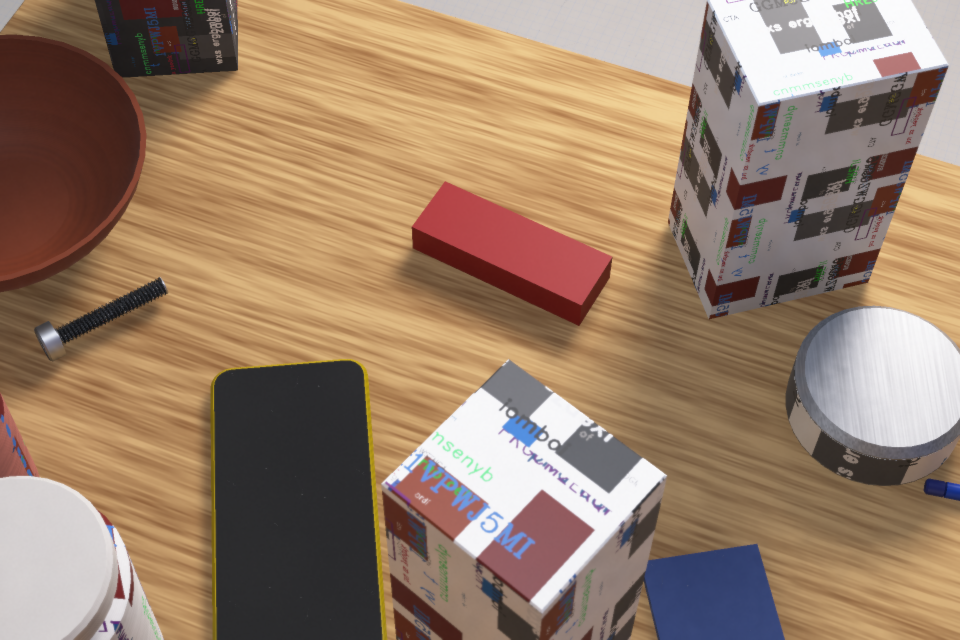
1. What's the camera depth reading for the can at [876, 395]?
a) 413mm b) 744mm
b) 744mm
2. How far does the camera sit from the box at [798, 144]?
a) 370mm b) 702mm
b) 702mm
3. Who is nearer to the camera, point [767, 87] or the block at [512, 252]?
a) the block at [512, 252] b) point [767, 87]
b) point [767, 87]
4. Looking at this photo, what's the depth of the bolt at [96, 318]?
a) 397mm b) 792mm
b) 792mm
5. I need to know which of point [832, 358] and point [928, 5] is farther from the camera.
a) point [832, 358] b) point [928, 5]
b) point [928, 5]
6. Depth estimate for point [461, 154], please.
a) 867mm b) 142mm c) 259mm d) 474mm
a) 867mm
